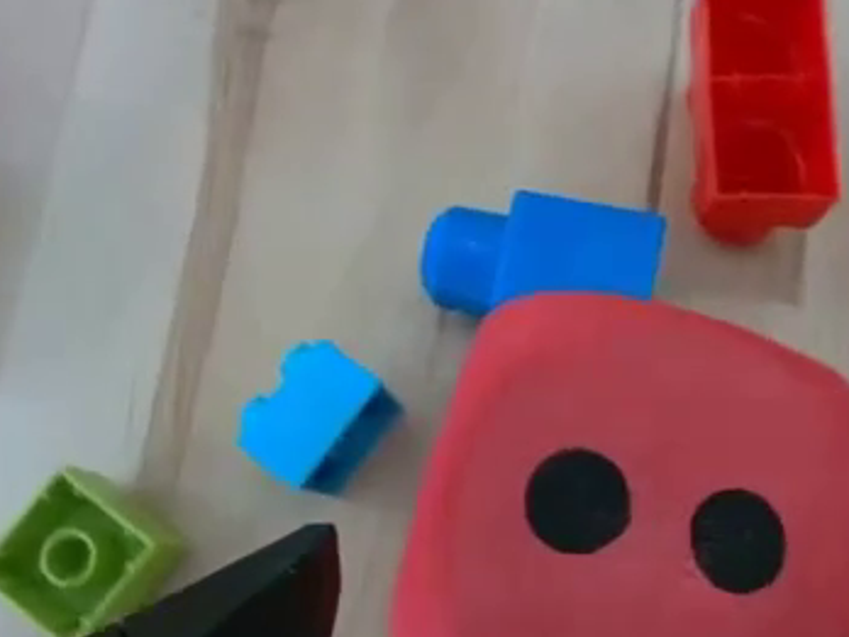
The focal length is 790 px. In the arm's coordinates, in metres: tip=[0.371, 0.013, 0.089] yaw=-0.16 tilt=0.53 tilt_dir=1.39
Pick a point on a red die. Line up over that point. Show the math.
Red die: pixel (637, 540)
Where the gripper would land: (600, 553)
Offset right in the image ≈ 0.006 m
Offset up in the image ≈ 0.002 m
Image right, in the arm's axes = (cos(yaw), sin(yaw)) = (cos(-0.16), sin(-0.16)) = (0.987, -0.159)
Image up, in the arm's axes = (-sin(yaw), cos(yaw)) = (0.159, 0.987)
Move = offset right × image right + offset up × image up = 0.006 × (0.987, -0.159) + 0.002 × (0.159, 0.987) = (0.006, 0.001) m
Target = tip + move = (0.371, 0.013) + (0.006, 0.001) = (0.377, 0.014) m
Length of the move = √(0.006² + 0.001²) = 0.006 m
Lined up before moving (within 0.02 m)? 0.006 < 0.02, so yes
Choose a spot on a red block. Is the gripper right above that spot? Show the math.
Red block: pixel (764, 98)
Where the gripper would land: (600, 553)
Offset right in the image ≈ 0.046 m
Offset up in the image ≈ 0.111 m
Image right, in the arm's axes = (cos(yaw), sin(yaw)) = (cos(-0.16), sin(-0.16)) = (0.987, -0.159)
Image up, in the arm's axes = (-sin(yaw), cos(yaw)) = (0.159, 0.987)
Move = offset right × image right + offset up × image up = 0.046 × (0.987, -0.159) + 0.111 × (0.159, 0.987) = (0.063, 0.102) m
Target = tip + move = (0.371, 0.013) + (0.063, 0.102) = (0.434, 0.115) m
Length of the move = √(0.063² + 0.102²) = 0.120 m
Lined up (within 0.02 m)? 0.120 ≥ 0.02, so no
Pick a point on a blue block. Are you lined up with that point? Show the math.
Blue block: pixel (540, 250)
Where the gripper would land: (600, 553)
Offset right in the image ≈ -0.010 m
Offset up in the image ≈ 0.072 m
Image right, in the arm's axes = (cos(yaw), sin(yaw)) = (cos(-0.16), sin(-0.16)) = (0.987, -0.159)
Image up, in the arm's axes = (-sin(yaw), cos(yaw)) = (0.159, 0.987)
Move = offset right × image right + offset up × image up = -0.010 × (0.987, -0.159) + 0.072 × (0.159, 0.987) = (0.002, 0.073) m
Target = tip + move = (0.371, 0.013) + (0.002, 0.073) = (0.373, 0.086) m
Length of the move = √(0.002² + 0.073²) = 0.073 m
Lined up (within 0.02 m)? 0.073 ≥ 0.02, so no
